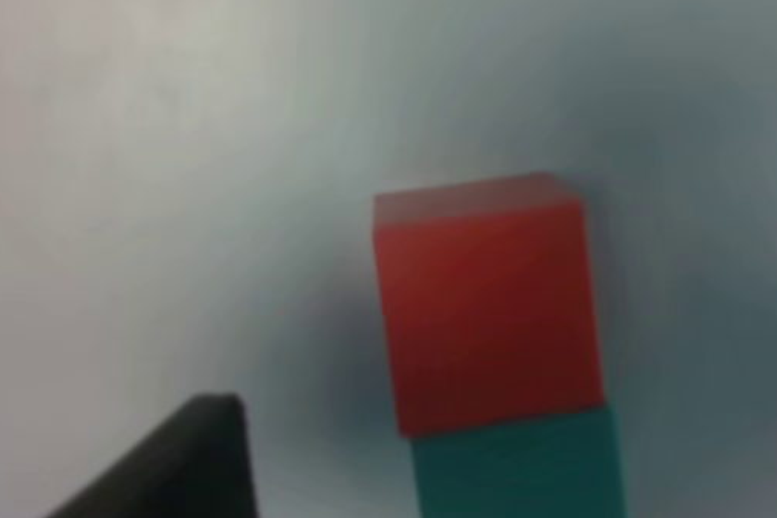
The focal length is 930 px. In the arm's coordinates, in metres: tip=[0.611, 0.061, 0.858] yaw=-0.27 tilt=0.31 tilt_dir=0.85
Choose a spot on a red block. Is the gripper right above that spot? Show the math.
Red block: pixel (484, 300)
Going straight down, the gripper lands at: (441, 310)
Gap right in the picture: about 0.008 m
Gap up in the picture: about 0.002 m
Picture right, in the arm's axes = (cos(yaw), sin(yaw)) = (cos(-0.27), sin(-0.27)) = (0.964, -0.267)
Picture up, in the arm's axes = (-sin(yaw), cos(yaw)) = (0.267, 0.964)
Move = gap right * picture right + gap up * picture up = 0.008 * (0.964, -0.267) + 0.002 * (0.267, 0.964) = (0.008, 0.000) m
Goal = tip + move = (0.611, 0.061) + (0.008, 0.000) = (0.619, 0.061) m
Distance to move = sqrt(0.008^2 + 0.000^2) = 0.008 m
Lined up (within 0.02 m)? 0.008 < 0.02, so yes
